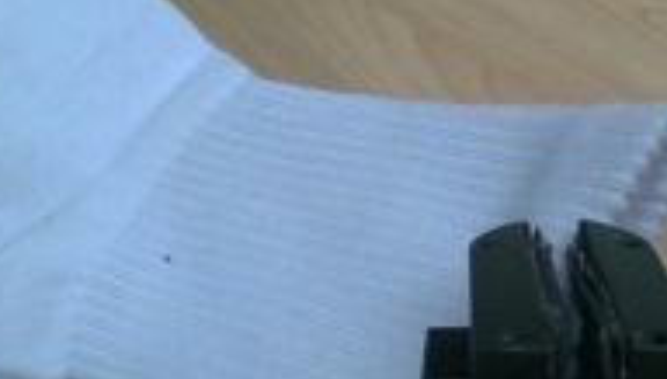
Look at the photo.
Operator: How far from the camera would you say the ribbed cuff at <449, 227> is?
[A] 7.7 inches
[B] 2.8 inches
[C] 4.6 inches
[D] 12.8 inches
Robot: [C] 4.6 inches
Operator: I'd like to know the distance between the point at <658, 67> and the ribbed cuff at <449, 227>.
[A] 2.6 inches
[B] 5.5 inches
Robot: [B] 5.5 inches
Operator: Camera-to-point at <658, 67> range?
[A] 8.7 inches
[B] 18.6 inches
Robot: [A] 8.7 inches
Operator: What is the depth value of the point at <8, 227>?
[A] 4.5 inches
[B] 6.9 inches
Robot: [B] 6.9 inches
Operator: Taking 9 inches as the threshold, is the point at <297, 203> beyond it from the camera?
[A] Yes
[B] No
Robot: [B] No
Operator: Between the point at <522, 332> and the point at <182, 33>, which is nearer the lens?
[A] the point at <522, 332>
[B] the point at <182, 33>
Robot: [A] the point at <522, 332>
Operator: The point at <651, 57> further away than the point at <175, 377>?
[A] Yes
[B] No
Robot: [A] Yes
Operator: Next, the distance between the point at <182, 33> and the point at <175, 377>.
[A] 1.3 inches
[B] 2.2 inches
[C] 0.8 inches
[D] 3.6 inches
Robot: [D] 3.6 inches
